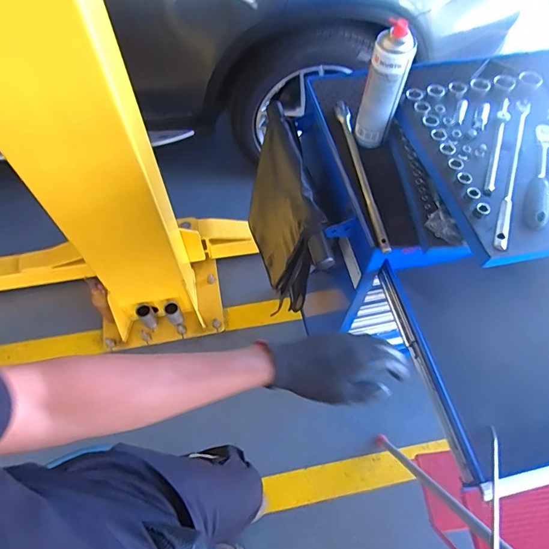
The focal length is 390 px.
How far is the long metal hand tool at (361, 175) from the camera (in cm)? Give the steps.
Edges: (338, 101), (388, 252)
True size across the view ≈ 30.0 cm
Size in the image = √((388 − 338)² + (252 − 101)²) = 159 px
Depth = focal length × true size ÷ size in the image = 390 × 30.0 ÷ 159 = 73.6 cm
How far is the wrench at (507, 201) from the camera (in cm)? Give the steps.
Edges: (523, 108), (499, 251)
True size across the view ≈ 24.2 cm
Size in the image = √((523 − 499)² + (251 − 108)²) = 145 px
Depth = focal length × true size ÷ size in the image = 390 × 24.2 ÷ 145 = 65.1 cm
